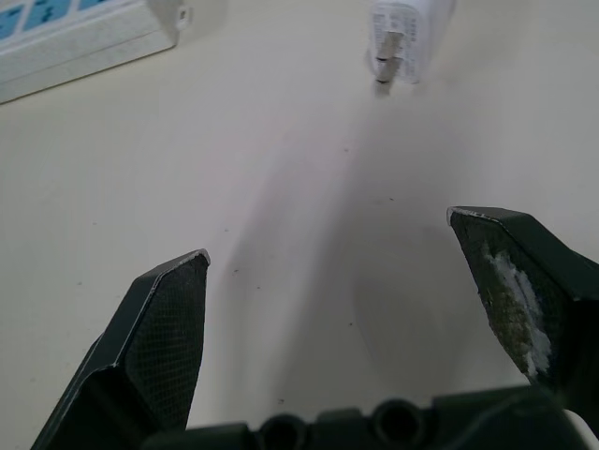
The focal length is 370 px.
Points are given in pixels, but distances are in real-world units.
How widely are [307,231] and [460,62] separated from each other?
0.317ft

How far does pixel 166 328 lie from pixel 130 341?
0.012m

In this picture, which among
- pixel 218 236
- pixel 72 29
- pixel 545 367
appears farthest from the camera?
pixel 72 29

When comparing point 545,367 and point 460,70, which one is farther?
point 460,70

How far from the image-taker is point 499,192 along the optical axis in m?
0.125

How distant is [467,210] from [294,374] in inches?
2.87

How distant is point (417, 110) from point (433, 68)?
22 millimetres

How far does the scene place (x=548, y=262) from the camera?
6.2 centimetres

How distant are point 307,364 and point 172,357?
5.7cm

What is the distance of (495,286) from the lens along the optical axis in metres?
0.079

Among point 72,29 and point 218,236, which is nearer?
point 218,236

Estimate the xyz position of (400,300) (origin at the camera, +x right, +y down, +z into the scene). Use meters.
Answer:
(0.034, 0.024, 0.119)

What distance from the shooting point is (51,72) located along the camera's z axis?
213mm

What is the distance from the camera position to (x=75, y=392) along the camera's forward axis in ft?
0.183

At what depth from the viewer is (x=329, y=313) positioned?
12.6cm

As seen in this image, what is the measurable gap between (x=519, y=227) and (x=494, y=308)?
2.1cm

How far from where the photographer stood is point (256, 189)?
155 mm

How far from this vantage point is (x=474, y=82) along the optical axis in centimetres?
14.8

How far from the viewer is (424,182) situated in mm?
137

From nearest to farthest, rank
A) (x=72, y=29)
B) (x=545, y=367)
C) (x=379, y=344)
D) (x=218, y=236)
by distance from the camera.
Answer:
(x=545, y=367) < (x=379, y=344) < (x=218, y=236) < (x=72, y=29)

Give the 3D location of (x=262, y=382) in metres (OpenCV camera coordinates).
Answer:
(-0.010, 0.051, 0.120)

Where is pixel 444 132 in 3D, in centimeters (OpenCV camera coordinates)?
(5.8, -3.6, 14.3)

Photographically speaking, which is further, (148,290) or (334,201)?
(334,201)
